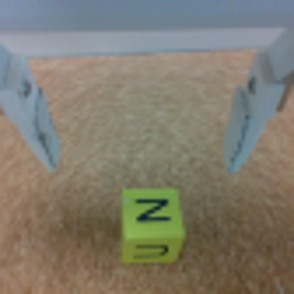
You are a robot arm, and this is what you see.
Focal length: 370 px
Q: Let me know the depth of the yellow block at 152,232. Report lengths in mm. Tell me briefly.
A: The yellow block at 152,232 is at a depth of 212 millimeters.
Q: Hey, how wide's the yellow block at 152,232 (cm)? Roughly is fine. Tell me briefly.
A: To grasp the yellow block at 152,232, the gripper must open about 3 centimeters.
